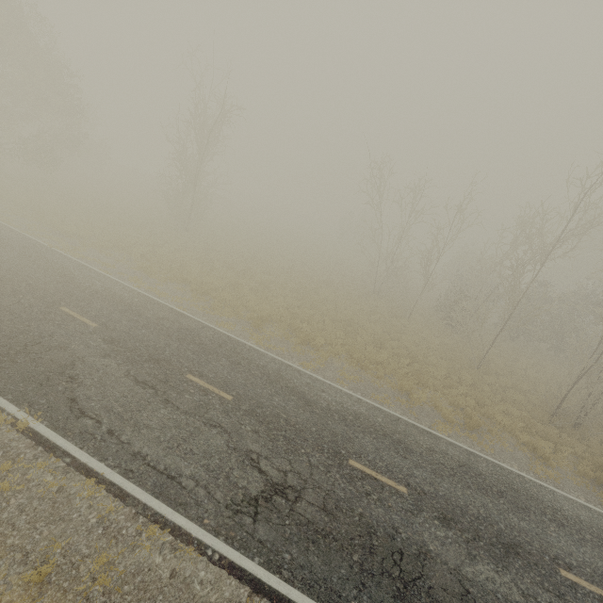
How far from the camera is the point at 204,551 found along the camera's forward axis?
6.00m

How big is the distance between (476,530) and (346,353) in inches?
350

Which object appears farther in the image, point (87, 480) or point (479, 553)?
point (479, 553)

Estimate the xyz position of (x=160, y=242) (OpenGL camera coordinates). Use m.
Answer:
(-10.56, 4.41, -22.59)

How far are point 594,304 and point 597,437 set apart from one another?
40.1ft

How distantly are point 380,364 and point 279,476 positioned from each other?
30.9 feet

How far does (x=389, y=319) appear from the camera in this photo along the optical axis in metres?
22.6

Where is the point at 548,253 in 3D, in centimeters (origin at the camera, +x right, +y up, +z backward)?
(1366, 263, -1666)

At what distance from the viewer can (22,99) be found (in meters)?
25.5

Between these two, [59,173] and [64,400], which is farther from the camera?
[59,173]

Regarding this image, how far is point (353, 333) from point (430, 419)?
6643 mm

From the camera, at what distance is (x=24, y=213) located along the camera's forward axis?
19.1 meters

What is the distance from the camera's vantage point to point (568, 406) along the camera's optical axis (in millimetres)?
15430

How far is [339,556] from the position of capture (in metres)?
6.56

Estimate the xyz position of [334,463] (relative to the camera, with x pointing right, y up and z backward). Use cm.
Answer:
(97, -468, -873)

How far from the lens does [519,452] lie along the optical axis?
1255 centimetres

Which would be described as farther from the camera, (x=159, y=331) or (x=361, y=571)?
(x=159, y=331)

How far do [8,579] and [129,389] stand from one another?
174 inches

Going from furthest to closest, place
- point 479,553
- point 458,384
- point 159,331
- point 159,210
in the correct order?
point 159,210 > point 458,384 > point 159,331 > point 479,553

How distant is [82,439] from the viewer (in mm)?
7195

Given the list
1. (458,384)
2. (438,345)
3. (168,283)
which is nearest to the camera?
(458,384)

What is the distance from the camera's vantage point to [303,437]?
364 inches
